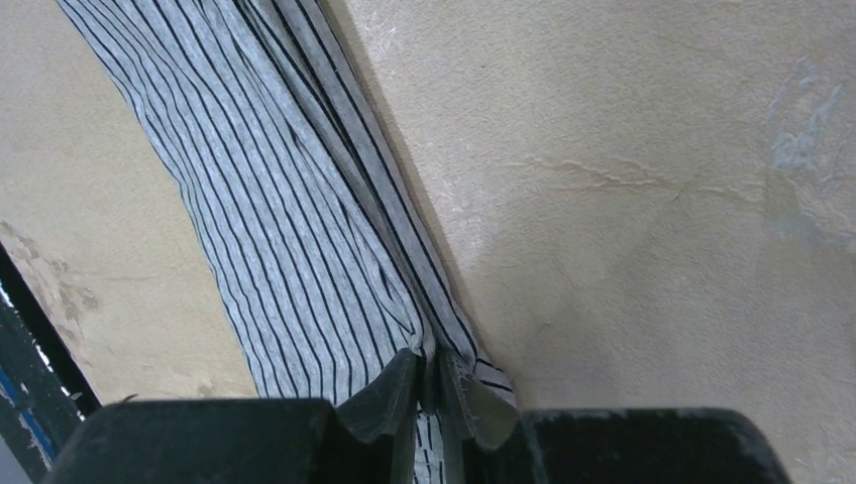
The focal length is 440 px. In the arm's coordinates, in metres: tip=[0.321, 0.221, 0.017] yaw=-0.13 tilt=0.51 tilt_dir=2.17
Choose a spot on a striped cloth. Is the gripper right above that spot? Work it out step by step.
Striped cloth: at (230, 70)
Where the gripper would land: (428, 355)
Error right in the image ~ -0.068 m
Error up in the image ~ 0.089 m
Image right, in the arm's axes = (cos(yaw), sin(yaw)) = (cos(-0.13), sin(-0.13)) = (0.992, -0.130)
Image up, in the arm's axes = (-sin(yaw), cos(yaw)) = (0.130, 0.992)
Move = error right * image right + error up * image up = -0.068 * (0.992, -0.130) + 0.089 * (0.130, 0.992) = (-0.056, 0.097) m
Target = tip + move = (0.321, 0.221) + (-0.056, 0.097) = (0.265, 0.318) m
Distance to move = sqrt((-0.056)**2 + 0.097**2) = 0.112 m
Lined up (within 0.02 m)? 0.112 >= 0.02, so no
